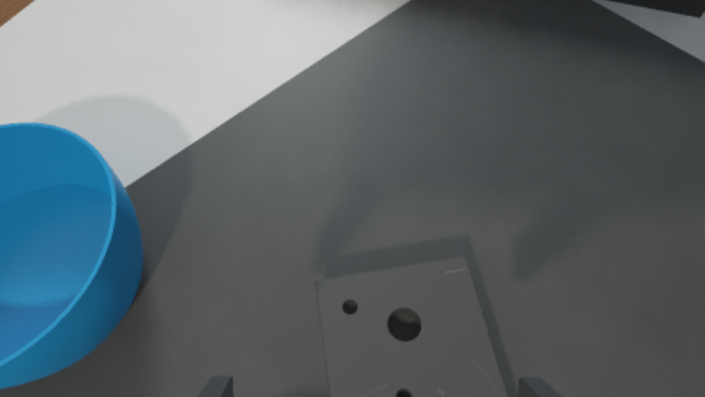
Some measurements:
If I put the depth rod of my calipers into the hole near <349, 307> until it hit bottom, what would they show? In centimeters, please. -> 0.5
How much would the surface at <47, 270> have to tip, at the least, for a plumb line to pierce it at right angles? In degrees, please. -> 0
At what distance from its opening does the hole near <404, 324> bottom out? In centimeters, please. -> 1.0
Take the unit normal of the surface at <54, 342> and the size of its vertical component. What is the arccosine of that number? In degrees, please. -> 86
